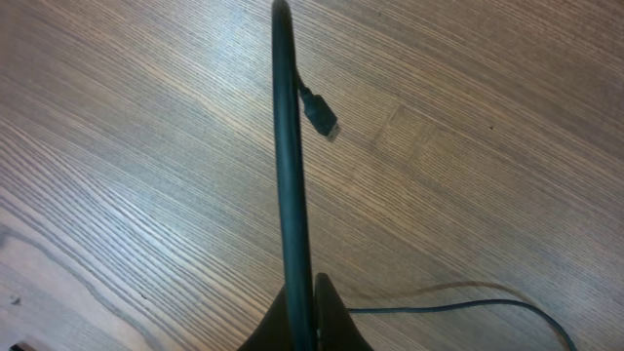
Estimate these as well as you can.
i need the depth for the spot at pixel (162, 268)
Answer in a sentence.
The depth is 33.0 cm.
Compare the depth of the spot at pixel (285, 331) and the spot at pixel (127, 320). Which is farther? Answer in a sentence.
It would be the spot at pixel (127, 320).
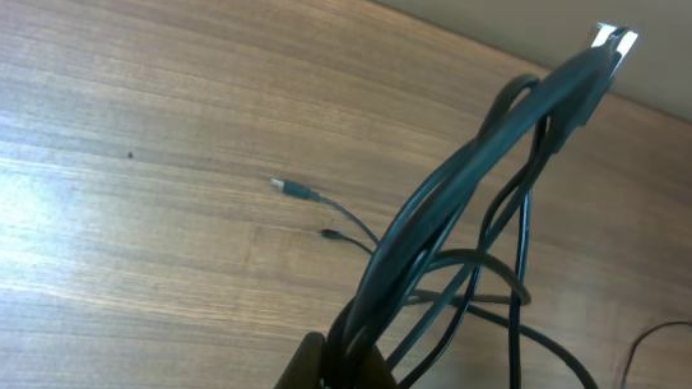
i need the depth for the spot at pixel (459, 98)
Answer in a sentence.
The depth is 50.8 cm.
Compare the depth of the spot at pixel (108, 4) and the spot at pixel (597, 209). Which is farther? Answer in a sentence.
It would be the spot at pixel (597, 209).
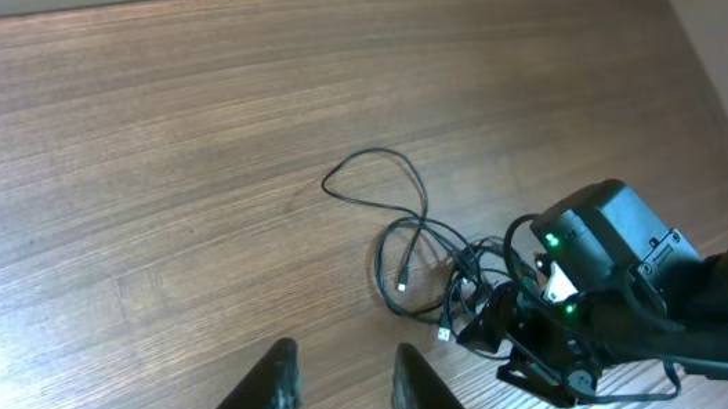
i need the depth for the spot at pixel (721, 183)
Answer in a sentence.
The depth is 72.3 cm.
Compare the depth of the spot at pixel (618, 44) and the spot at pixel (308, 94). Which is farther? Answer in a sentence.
It would be the spot at pixel (618, 44).
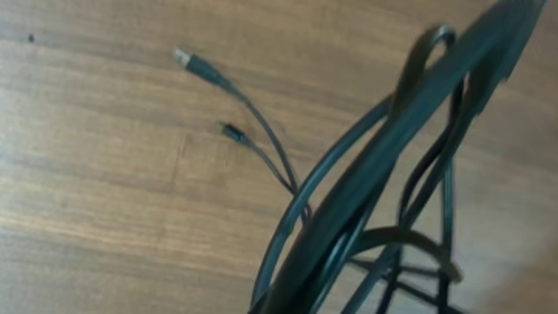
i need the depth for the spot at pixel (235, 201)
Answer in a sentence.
The depth is 40.5 cm.
